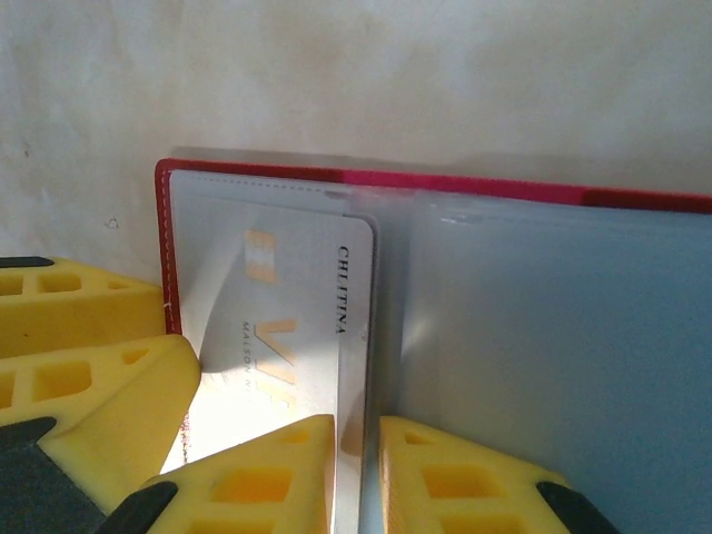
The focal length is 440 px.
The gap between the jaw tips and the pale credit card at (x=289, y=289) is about 35 mm.
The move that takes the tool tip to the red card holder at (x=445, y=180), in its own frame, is 15 mm right, 53 mm up and 8 mm forward.
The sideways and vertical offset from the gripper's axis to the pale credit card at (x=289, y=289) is 15 mm left and 28 mm up.
